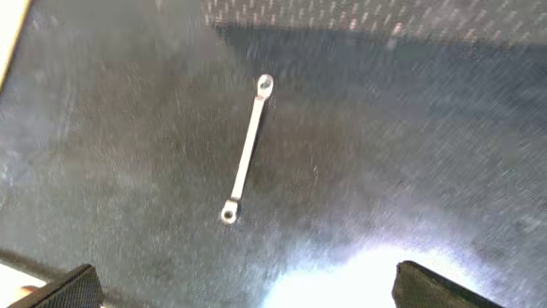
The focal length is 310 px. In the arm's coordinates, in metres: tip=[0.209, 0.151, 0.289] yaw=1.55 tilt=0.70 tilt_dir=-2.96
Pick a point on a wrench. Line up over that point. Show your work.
Wrench: at (265, 80)
Going straight down, the gripper lands at: (294, 251)
Gap right in the picture ≈ -0.035 m
Gap up in the picture ≈ 0.224 m
Picture right, in the arm's axes = (cos(yaw), sin(yaw)) = (cos(1.55), sin(1.55)) = (0.021, 1.000)
Picture up, in the arm's axes = (-sin(yaw), cos(yaw)) = (-1.000, 0.021)
Move = gap right × picture right + gap up × picture up = -0.035 × (0.021, 1.000) + 0.224 × (-1.000, 0.021) = (-0.225, -0.030) m
Target = tip + move = (0.209, 0.151) + (-0.225, -0.030) = (-0.016, 0.121) m
Length of the move = √((-0.225)² + (-0.030)²) = 0.227 m
Already lined up (within 0.02 m)? 0.227 ≥ 0.02, so no
